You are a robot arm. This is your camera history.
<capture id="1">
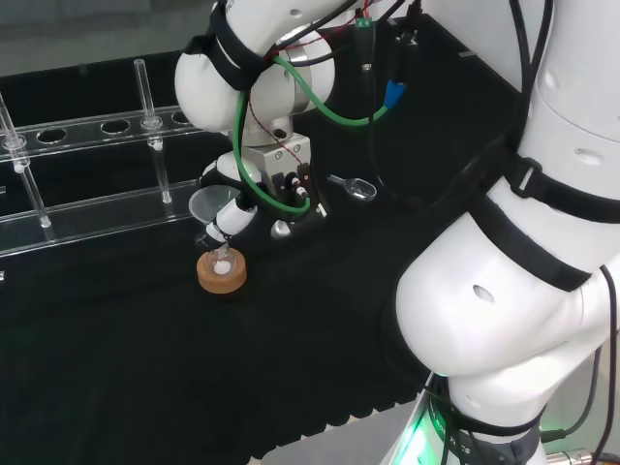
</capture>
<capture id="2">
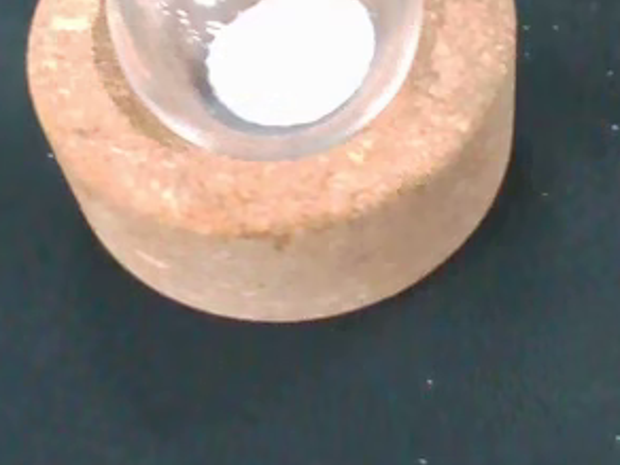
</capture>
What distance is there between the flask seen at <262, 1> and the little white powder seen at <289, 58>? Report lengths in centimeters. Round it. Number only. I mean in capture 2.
1
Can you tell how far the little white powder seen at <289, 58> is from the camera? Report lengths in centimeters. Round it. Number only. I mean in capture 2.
19
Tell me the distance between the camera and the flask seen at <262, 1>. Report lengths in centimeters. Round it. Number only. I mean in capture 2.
19
